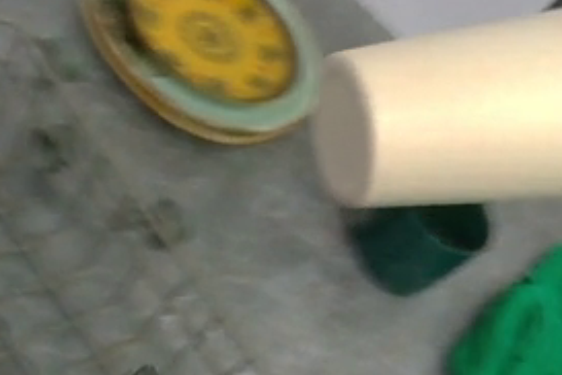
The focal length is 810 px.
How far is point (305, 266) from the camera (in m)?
0.65
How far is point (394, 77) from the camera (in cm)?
31.0
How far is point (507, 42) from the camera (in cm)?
32.8
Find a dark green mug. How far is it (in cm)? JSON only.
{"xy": [410, 248], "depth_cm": 64.2}
